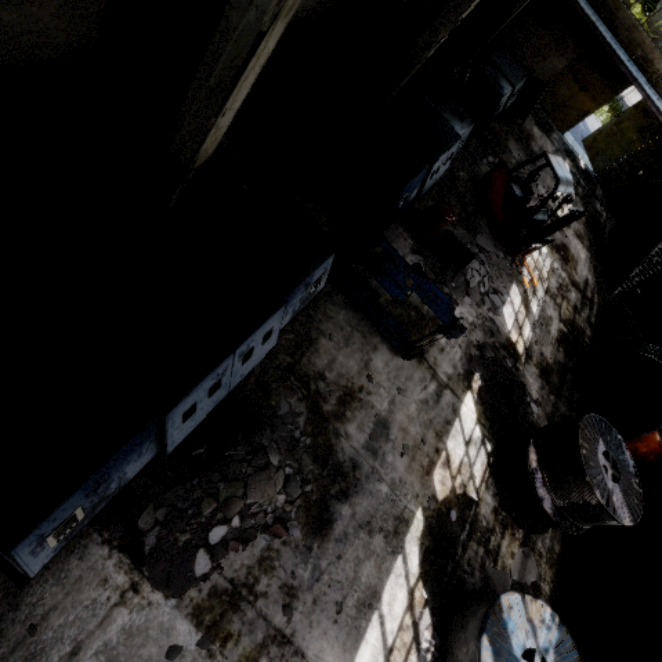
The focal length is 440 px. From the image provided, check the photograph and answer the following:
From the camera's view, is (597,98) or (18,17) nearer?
(18,17)

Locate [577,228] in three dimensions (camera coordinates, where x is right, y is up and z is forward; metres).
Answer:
(10.39, 4.38, 18.56)

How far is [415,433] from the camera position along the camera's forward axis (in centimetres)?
884

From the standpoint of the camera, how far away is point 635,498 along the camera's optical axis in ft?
30.1

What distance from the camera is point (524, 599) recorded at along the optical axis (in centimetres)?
756

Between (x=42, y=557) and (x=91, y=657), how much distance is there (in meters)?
1.73

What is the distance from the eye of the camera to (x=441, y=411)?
9511 millimetres

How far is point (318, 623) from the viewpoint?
6.47 meters

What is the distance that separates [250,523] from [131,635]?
67.7 inches

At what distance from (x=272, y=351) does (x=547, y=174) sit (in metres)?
17.2

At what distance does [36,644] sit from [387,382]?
6.26 m

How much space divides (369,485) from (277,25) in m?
6.86

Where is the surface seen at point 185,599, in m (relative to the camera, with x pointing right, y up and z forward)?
(-1.77, -3.23, 5.63)

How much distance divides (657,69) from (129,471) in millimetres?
23516

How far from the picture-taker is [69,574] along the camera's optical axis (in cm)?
506

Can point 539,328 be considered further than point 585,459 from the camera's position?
Yes

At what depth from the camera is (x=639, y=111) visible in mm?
22114

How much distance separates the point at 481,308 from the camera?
1190 centimetres

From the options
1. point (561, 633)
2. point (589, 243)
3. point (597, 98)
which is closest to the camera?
point (561, 633)

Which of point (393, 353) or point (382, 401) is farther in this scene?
point (393, 353)

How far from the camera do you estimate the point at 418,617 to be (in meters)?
7.42

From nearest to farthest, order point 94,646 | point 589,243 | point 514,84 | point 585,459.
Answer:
point 94,646
point 585,459
point 514,84
point 589,243

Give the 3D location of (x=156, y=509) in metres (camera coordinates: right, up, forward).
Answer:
(-2.21, -2.23, 5.77)
